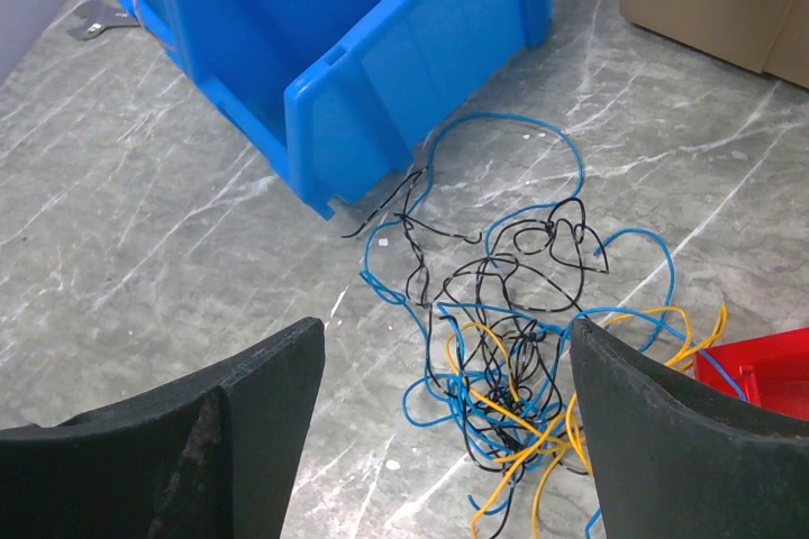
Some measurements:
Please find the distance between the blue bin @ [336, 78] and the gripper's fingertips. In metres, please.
Roughly 0.165 meters.
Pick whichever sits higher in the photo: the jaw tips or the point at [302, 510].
The jaw tips.
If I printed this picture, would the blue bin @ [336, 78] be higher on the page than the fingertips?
Yes.
